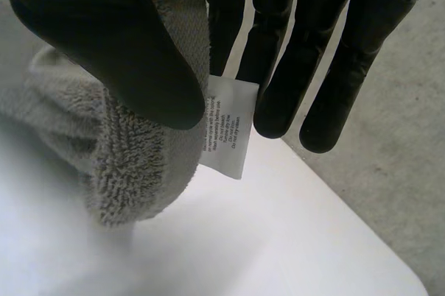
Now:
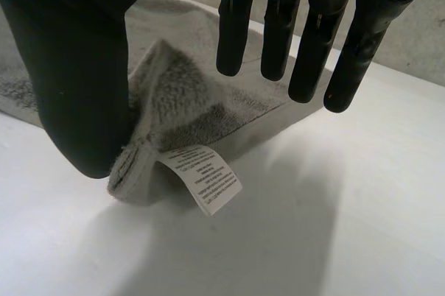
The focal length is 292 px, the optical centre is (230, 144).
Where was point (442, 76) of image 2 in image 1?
[365, 212]
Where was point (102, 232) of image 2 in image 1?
out of view
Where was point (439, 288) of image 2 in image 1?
out of view
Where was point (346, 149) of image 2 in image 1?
[204, 260]
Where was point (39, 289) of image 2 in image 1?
out of view
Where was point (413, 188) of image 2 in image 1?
out of view
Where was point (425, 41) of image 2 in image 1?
[361, 178]
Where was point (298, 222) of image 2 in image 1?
out of view
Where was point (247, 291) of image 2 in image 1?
out of view
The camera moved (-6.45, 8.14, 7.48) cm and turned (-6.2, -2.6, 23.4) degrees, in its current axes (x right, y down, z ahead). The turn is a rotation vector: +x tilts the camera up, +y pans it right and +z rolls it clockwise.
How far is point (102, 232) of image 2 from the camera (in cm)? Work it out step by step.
In image 1: out of view, so can't triangulate
Estimated depth ~ 12.0 cm
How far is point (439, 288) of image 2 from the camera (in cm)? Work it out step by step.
In image 1: out of view, so can't triangulate
Estimated depth ~ 14.1 cm
